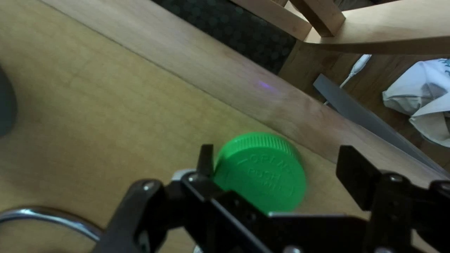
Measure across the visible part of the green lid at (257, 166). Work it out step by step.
Real size ≈ 6.0 cm
Endpoints: (222, 146), (304, 193)
Size in the image = √((304 - 222)² + (193 - 146)²) = 95 px
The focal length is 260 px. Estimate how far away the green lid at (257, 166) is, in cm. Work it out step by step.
Depth = focal length × real size / size in the image = 260 × 6.0 / 95 = 16.4 cm
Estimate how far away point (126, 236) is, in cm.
8.2
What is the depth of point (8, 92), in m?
0.15
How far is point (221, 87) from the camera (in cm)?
15.6
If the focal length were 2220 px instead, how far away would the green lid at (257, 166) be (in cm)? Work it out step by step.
Depth = focal length × real size / size in the image = 2220 × 6.0 / 95 = 140.2 cm
